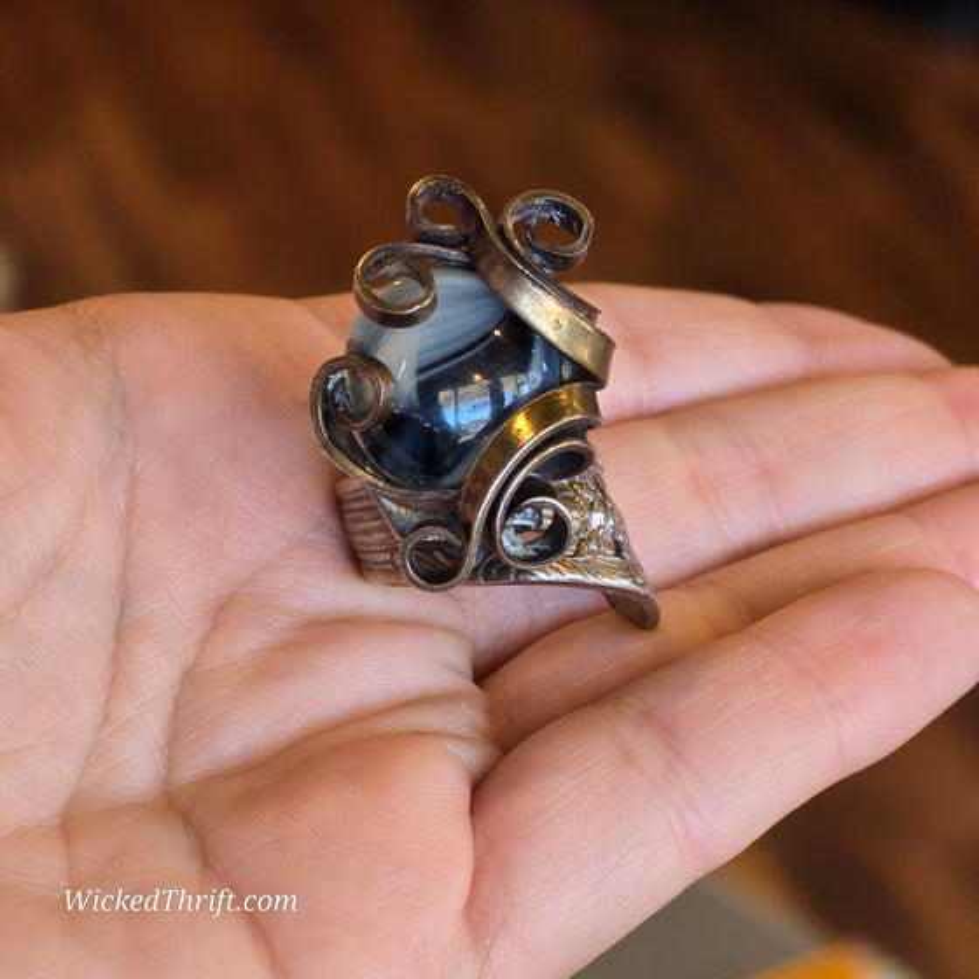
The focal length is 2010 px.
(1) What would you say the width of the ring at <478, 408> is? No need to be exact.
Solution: 24 millimeters.
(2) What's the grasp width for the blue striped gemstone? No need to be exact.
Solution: 17 millimeters.
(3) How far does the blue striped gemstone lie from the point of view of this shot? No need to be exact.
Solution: 163 millimeters.
